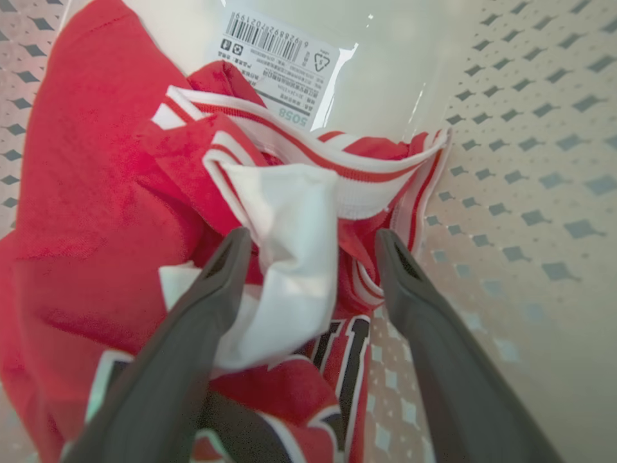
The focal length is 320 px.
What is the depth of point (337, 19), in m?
0.168
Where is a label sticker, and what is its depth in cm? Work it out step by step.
Pixel: (285, 62)
Opposite edges: (217, 41), (324, 91)
Size in the image = sqrt((324 - 217)^2 + (91 - 41)^2) = 118 px
Real size ≈ 6.2 cm
Depth = focal length * real size / size in the image = 320 * 6.2 / 118 = 16.8 cm
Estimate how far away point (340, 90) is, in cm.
17.4
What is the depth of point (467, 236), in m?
0.137
